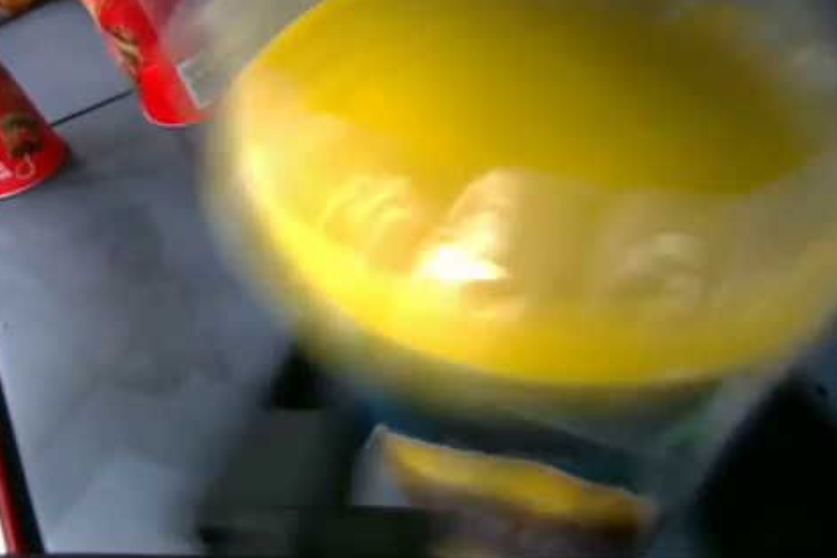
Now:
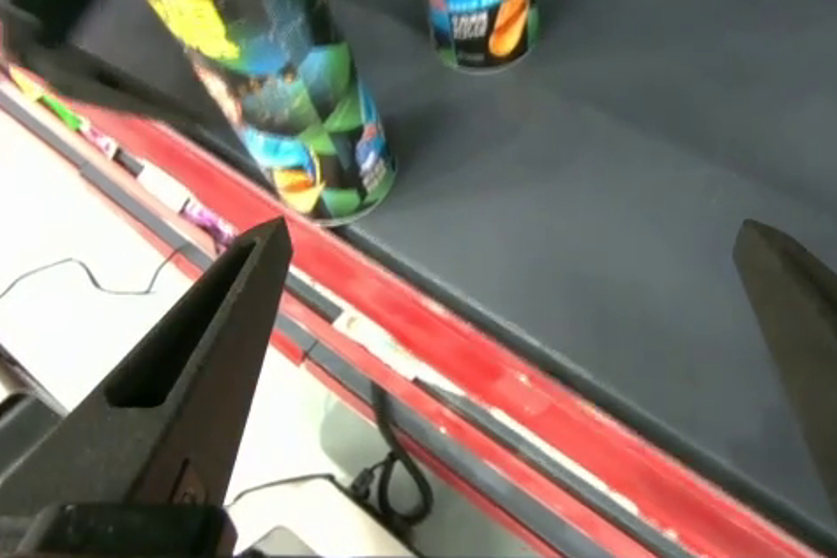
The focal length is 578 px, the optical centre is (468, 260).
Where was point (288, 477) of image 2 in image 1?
out of view
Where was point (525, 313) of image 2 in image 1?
out of view
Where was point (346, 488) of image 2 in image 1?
out of view
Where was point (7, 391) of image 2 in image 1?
out of view
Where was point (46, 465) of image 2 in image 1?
on the gripper
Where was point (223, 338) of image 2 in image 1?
on the gripper
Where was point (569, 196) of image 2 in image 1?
out of view
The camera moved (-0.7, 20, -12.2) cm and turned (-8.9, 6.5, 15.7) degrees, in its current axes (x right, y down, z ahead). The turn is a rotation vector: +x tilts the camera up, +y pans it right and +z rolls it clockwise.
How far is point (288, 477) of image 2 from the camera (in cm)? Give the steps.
In image 1: out of view, so can't triangulate
Depth by eye ~ 112.5 cm
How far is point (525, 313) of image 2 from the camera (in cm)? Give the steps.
In image 1: out of view, so can't triangulate
Depth by eye ~ 26.3 cm
